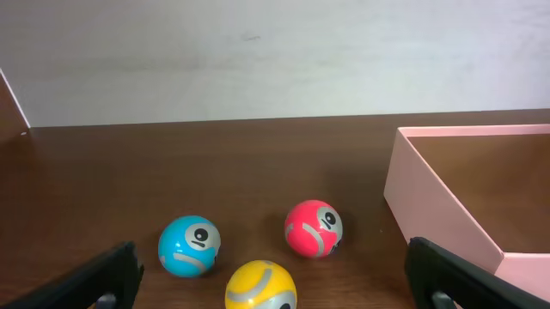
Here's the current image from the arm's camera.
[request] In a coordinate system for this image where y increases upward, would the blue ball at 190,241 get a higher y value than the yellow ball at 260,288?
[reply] yes
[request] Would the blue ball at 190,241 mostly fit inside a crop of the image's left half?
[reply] yes
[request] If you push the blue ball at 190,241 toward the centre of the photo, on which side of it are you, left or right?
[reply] left
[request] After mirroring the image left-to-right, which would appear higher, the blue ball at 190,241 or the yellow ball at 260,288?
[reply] the blue ball
